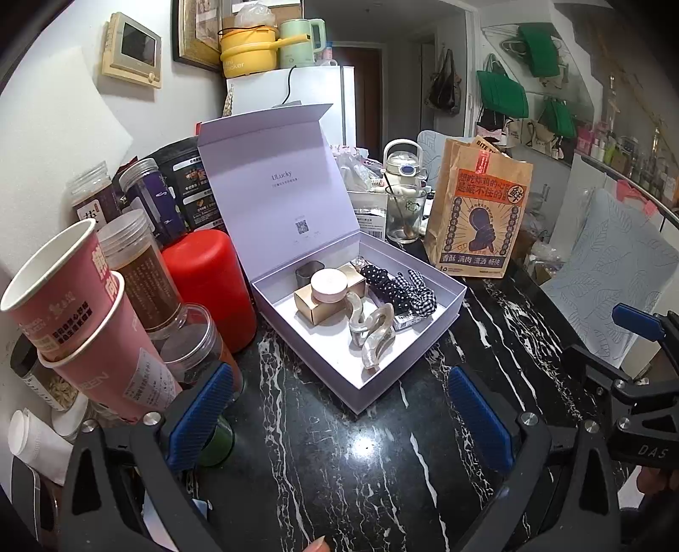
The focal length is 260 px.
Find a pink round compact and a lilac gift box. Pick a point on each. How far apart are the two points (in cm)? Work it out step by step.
Pink round compact: pixel (329, 282), depth ≈ 34.8 cm
Lilac gift box: pixel (286, 209), depth ≈ 38.2 cm
Offset in the image plane ≈ 13.0 cm
Depth offset = 38.2 - 34.8 = 3.4 cm
Total distance = √(offset in the image plane² + depth offset²) = √(13.0² + 3.4²) = 13.4 cm
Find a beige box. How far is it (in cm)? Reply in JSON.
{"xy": [314, 311], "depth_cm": 34.9}
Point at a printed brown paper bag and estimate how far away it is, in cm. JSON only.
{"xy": [472, 236], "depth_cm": 39.3}
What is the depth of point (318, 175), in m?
0.408
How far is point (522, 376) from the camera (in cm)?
28.0
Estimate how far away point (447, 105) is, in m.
1.648
